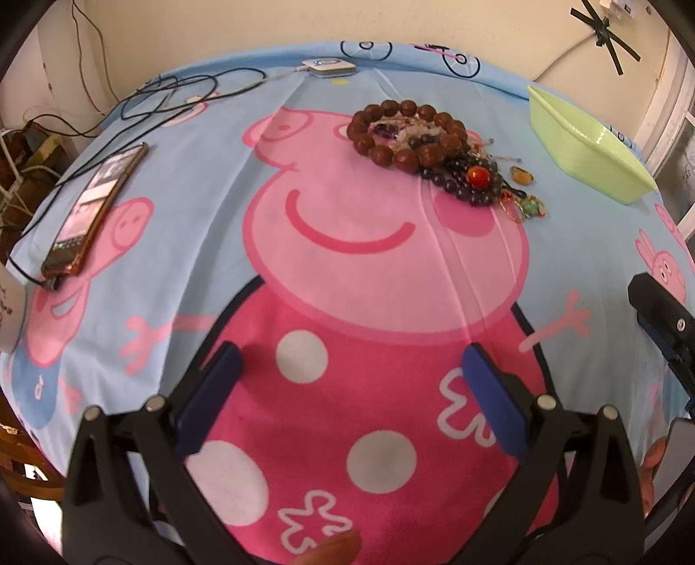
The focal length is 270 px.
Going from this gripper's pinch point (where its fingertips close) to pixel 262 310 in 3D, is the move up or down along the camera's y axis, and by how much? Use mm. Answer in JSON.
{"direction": "up", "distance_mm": 19}

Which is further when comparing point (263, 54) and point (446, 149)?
point (263, 54)

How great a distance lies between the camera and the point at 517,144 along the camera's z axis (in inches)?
8.53

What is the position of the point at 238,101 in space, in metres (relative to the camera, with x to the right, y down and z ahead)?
(-0.137, -0.213, 0.255)

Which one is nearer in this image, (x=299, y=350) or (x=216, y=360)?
(x=216, y=360)

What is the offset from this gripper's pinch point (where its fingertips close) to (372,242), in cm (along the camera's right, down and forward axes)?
(1.2, -5.3, 1.2)

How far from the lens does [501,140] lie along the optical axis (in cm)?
21.7

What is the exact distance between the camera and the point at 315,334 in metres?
0.116

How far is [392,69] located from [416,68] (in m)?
0.040

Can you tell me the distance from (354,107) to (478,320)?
0.230 meters

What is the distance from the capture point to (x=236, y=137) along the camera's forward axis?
20.1 centimetres

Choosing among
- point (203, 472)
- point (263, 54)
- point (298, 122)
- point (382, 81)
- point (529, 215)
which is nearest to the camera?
point (203, 472)

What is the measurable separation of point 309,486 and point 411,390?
0.060 m

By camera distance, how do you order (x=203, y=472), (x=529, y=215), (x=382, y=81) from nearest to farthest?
(x=203, y=472)
(x=529, y=215)
(x=382, y=81)

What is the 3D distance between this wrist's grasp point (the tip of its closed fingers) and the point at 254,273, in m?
0.061

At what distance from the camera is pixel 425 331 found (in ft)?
0.385

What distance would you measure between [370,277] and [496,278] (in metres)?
0.070

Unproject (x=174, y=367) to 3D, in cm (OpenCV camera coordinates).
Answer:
(-8.4, 4.4, 10.3)

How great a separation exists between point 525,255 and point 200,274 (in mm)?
190

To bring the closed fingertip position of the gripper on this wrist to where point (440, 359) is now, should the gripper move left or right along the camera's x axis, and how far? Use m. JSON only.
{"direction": "right", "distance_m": 0.040}

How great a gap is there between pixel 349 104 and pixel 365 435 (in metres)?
0.281

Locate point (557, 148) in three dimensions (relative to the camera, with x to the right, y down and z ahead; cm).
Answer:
(21.6, -13.3, 19.4)

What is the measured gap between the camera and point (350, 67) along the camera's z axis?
299 millimetres

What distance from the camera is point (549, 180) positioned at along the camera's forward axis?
18.8 centimetres

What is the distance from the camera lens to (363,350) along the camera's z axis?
11.3 centimetres

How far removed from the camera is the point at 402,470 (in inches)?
3.43

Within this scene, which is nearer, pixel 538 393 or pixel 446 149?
pixel 538 393
